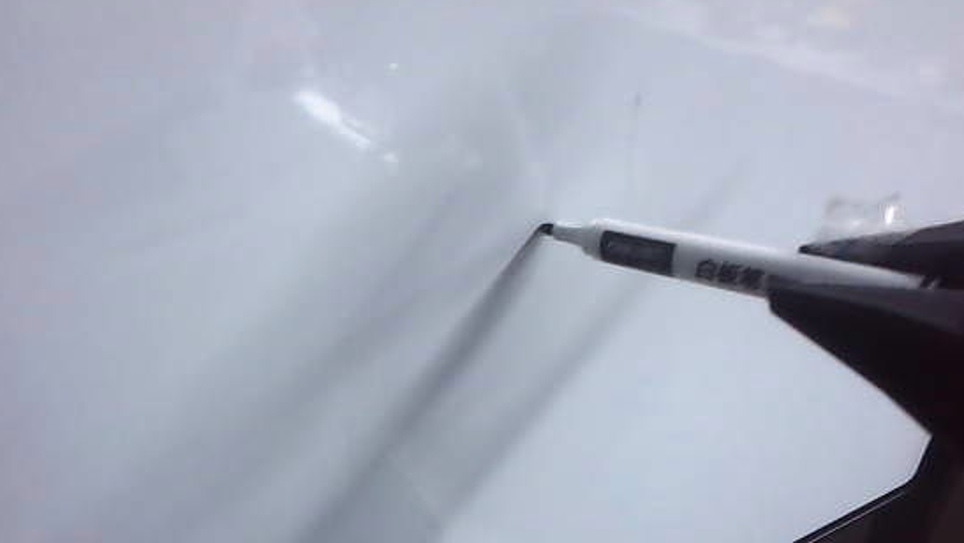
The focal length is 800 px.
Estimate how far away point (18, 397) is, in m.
0.24
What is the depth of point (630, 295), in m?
0.35
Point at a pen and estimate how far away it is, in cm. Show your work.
Location: (737, 267)
Opposite edges: (724, 287), (732, 242)
Span in the image = √((732 − 724)² + (287 − 242)²) = 46 px
Physical span ≈ 1.4 cm
Distance from the camera = focal length × physical span / span in the image = 800 × 1.4 / 46 = 24.3 cm
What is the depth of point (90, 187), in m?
0.22
